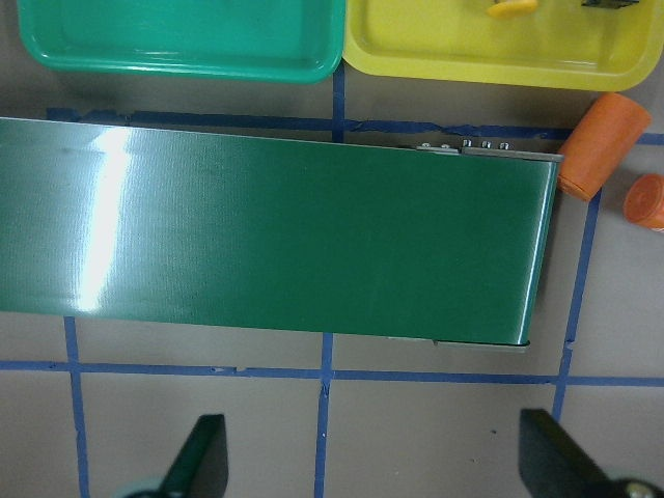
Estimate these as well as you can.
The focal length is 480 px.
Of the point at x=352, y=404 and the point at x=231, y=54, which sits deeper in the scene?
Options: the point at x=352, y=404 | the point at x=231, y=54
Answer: the point at x=352, y=404
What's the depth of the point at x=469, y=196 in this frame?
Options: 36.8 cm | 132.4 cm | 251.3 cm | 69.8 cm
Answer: 36.8 cm
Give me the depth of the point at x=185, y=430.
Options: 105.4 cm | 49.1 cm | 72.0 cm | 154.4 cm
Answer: 49.1 cm
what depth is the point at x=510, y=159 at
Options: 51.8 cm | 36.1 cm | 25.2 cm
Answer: 36.1 cm
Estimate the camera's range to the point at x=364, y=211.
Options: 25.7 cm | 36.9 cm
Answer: 36.9 cm
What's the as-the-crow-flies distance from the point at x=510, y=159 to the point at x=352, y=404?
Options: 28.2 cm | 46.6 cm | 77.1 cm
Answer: 28.2 cm
